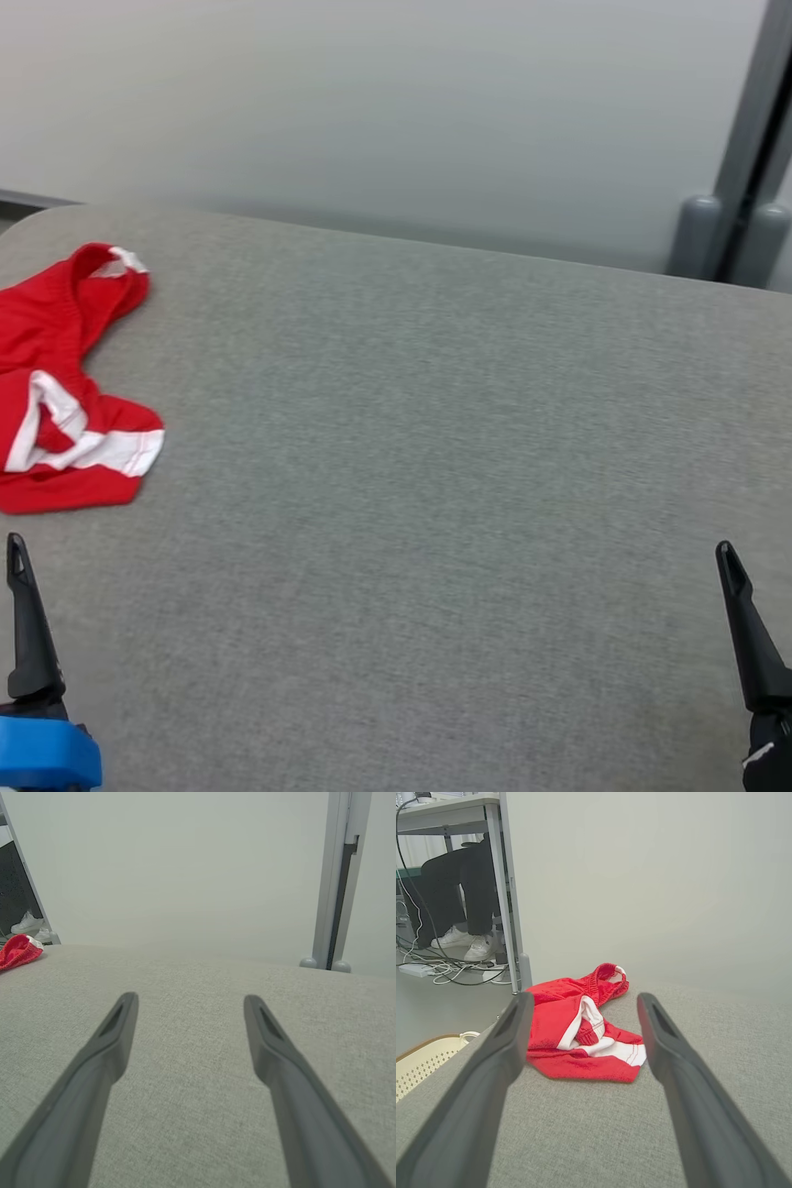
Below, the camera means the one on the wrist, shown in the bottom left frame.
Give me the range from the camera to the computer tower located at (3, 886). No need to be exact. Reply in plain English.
In this image, the depth of the computer tower located at (3, 886) is roughly 176 centimetres.
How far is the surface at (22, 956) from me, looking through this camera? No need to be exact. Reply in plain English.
From where the picture was taken, the surface at (22, 956) is about 49 centimetres away.
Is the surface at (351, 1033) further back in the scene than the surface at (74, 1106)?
Yes.
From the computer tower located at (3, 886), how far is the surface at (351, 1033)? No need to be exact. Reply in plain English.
The distance from the computer tower located at (3, 886) to the surface at (351, 1033) is 224 centimetres.
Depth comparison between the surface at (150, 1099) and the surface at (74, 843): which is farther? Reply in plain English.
Comparing the surface at (150, 1099) with the surface at (74, 843), the object at greater depth is the surface at (74, 843).
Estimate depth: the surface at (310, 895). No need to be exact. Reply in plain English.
Looking through the camera, the surface at (310, 895) is about 57 centimetres away.
